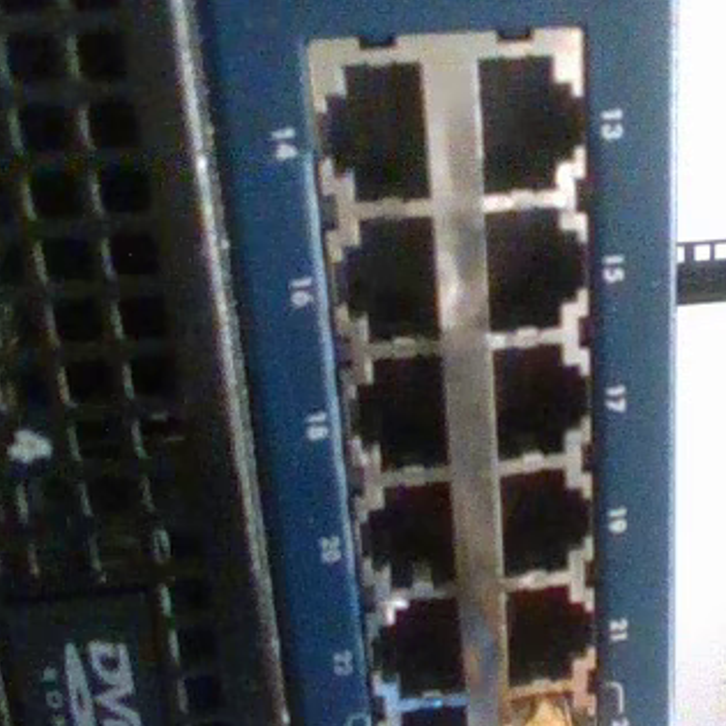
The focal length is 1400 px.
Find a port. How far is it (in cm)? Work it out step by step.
Location: (531, 111)
Opposite edges: (530, 58), (536, 187)
Apparent span = √((536 - 530)² + (187 - 58)²) = 129 px
True span ≈ 1.2 cm
Distance = focal length · true span / apparent span = 1400 · 1.2 / 129 = 13.0 cm
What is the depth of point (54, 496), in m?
0.13
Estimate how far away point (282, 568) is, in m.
0.15
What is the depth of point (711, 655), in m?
3.99
